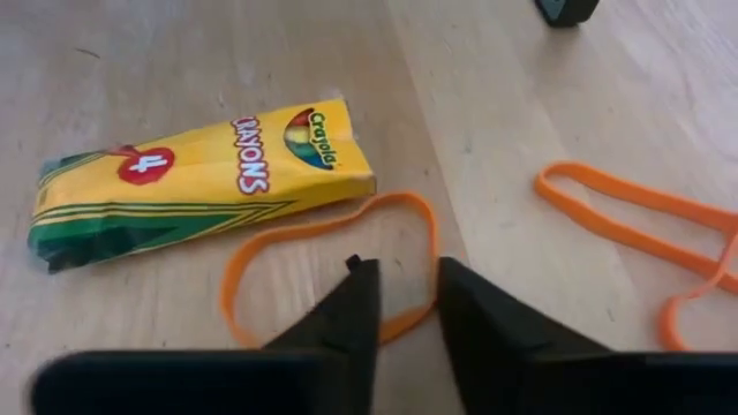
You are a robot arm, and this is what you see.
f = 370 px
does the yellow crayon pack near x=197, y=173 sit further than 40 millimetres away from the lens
yes
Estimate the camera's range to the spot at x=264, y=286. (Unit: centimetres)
Estimated at 9.7 centimetres.
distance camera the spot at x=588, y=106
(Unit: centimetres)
Approximately 12.8 centimetres.
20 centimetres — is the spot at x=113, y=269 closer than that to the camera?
yes
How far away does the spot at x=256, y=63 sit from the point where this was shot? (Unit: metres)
Around 0.133 metres.
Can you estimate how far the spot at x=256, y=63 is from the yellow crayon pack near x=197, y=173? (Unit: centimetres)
Roughly 5.6 centimetres.
